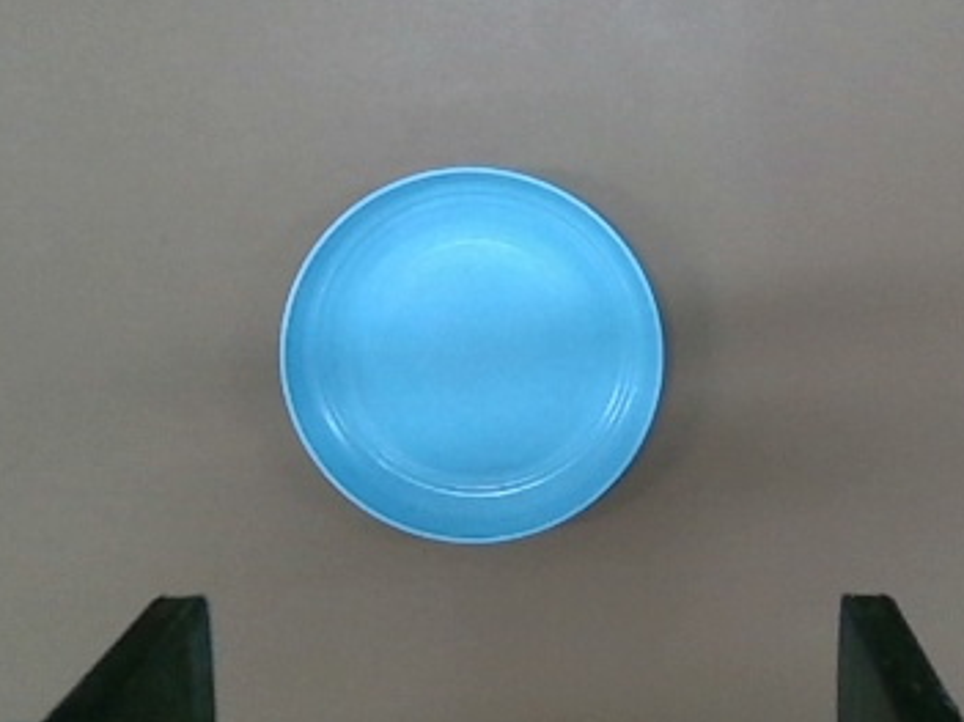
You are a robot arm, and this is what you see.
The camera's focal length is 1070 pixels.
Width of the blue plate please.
approximately 0.198 metres
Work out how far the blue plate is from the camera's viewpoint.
approximately 0.570 metres
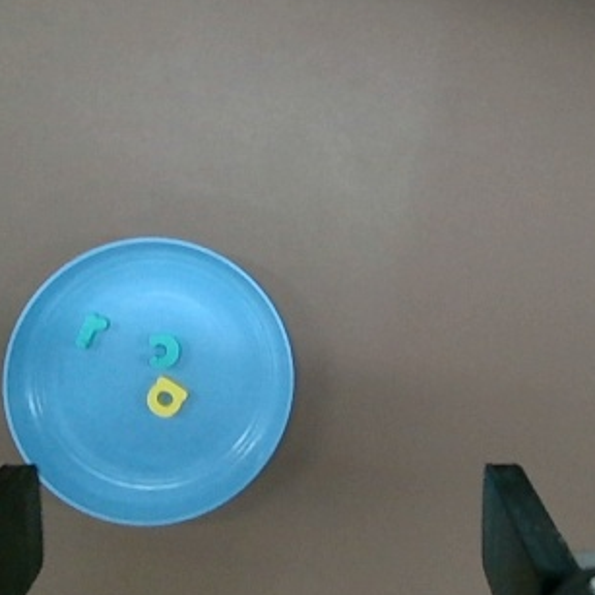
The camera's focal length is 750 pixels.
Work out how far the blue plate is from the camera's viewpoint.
approximately 0.539 metres
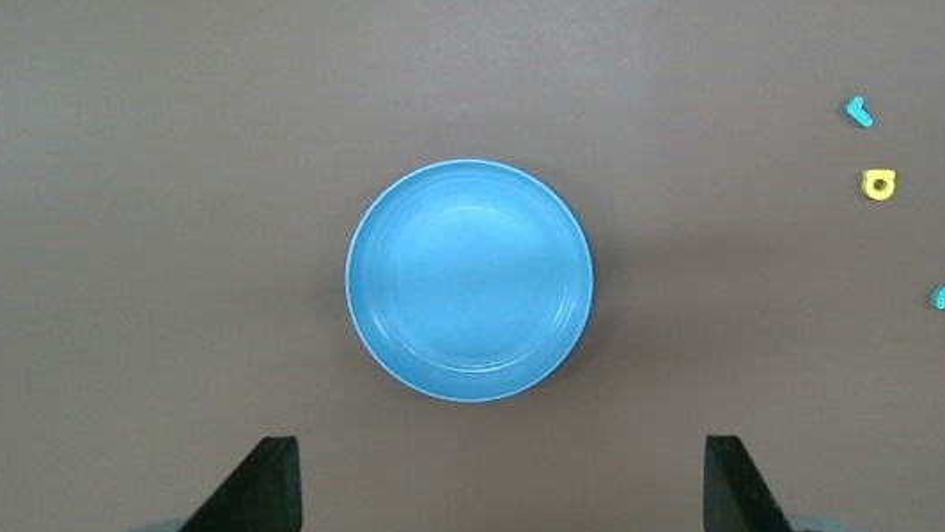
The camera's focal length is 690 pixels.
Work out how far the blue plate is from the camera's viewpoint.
approximately 0.571 metres
